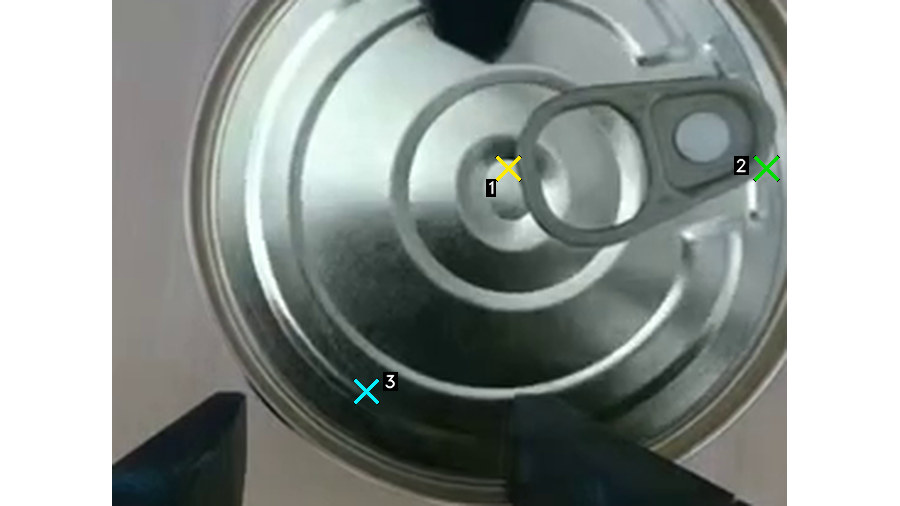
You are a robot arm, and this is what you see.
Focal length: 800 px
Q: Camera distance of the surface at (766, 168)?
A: 0.104 m
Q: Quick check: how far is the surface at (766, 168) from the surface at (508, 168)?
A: 0.031 m
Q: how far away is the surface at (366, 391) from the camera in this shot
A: 0.099 m
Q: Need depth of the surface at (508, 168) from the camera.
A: 0.100 m
